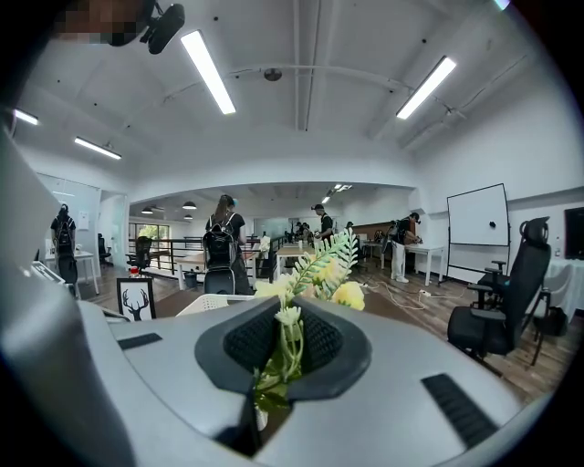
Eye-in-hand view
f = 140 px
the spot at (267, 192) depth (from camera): 4.9 meters.
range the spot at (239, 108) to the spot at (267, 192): 3.0 meters.
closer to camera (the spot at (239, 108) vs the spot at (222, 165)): The spot at (239, 108).
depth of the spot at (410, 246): 2.5 meters.
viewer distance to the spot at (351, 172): 2.6 meters.
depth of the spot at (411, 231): 2.8 meters.
